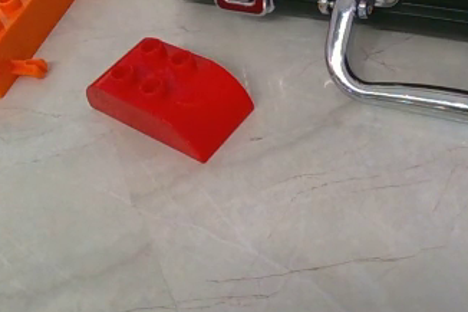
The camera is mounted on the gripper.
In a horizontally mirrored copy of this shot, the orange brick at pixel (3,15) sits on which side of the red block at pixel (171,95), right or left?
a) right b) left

a

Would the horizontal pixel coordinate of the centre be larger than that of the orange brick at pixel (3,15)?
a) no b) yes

b

